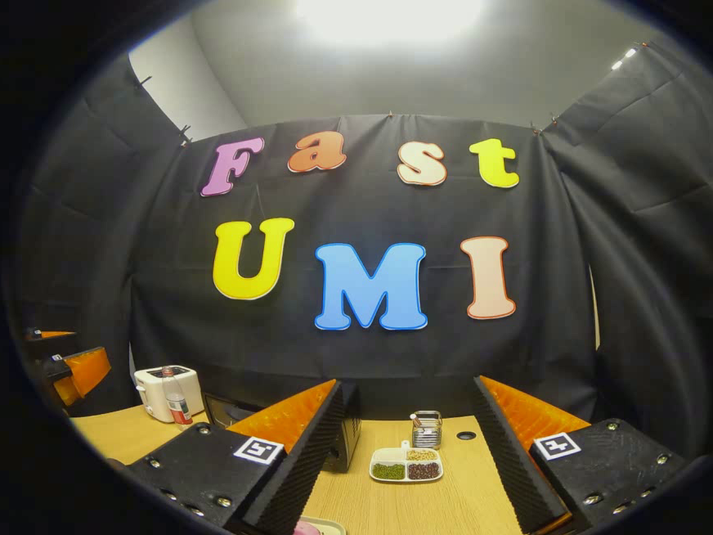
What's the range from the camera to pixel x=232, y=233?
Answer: Approximately 822 millimetres.
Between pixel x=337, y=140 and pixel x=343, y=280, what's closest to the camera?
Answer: Pixel x=343, y=280.
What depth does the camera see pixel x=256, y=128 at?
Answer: Approximately 932 millimetres.
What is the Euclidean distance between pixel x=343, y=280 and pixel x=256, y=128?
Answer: Approximately 861 millimetres.
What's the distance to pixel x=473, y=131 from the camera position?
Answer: Approximately 797 millimetres.
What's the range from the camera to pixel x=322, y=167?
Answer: Approximately 826 millimetres.
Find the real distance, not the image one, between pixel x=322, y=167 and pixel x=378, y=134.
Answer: Approximately 250 millimetres.
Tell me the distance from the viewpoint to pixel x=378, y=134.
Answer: Approximately 836 millimetres.
